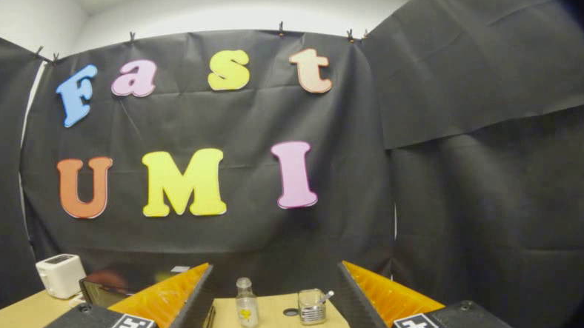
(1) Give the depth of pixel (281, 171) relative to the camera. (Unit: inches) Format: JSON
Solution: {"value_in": 38.2}
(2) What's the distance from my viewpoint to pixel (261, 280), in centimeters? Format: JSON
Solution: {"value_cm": 88.4}
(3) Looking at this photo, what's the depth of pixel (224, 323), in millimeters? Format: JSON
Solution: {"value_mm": 570}
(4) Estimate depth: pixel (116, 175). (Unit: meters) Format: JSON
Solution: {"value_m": 0.819}
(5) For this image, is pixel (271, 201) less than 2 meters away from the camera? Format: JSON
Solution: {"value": true}
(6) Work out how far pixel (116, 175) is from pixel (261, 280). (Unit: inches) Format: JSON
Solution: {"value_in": 32.0}
